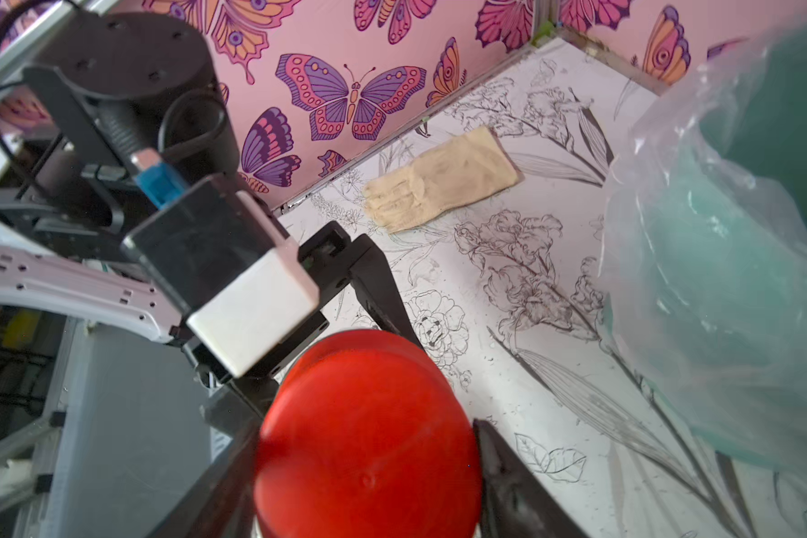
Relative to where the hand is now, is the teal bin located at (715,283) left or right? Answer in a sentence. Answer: To line up with the teal bin located at (715,283), the gripper must shift right.
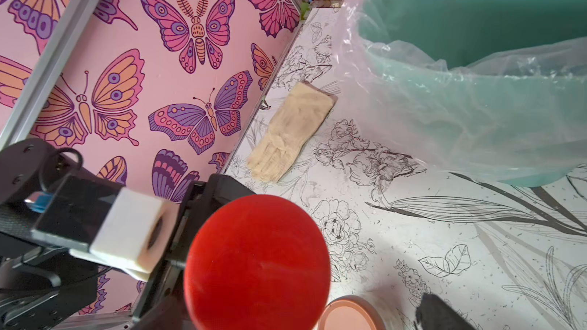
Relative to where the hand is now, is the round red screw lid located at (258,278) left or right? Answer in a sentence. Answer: To line up with the round red screw lid located at (258,278), the gripper must shift left.
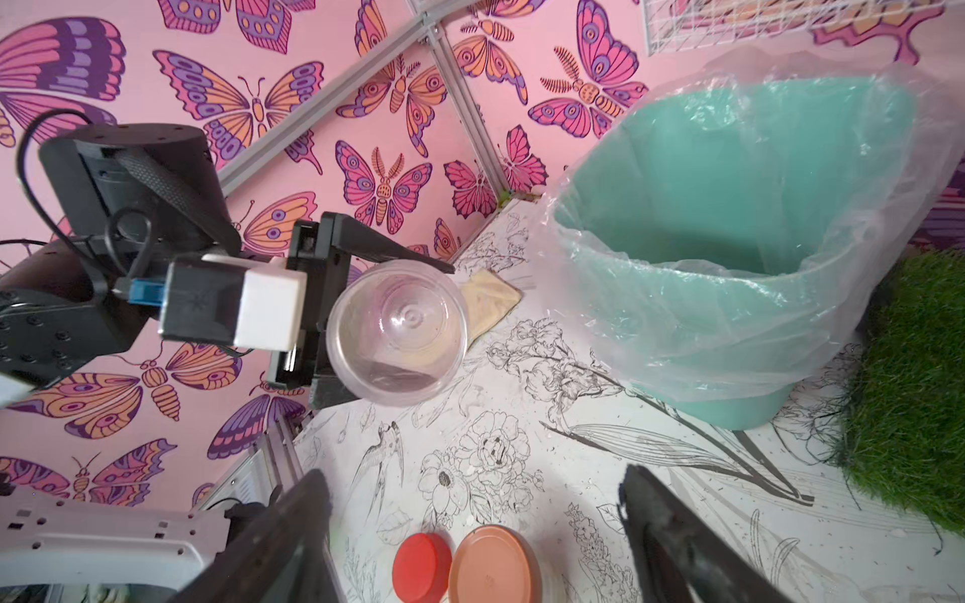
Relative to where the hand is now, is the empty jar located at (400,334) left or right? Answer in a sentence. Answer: To line up with the empty jar located at (400,334), the gripper must shift left.
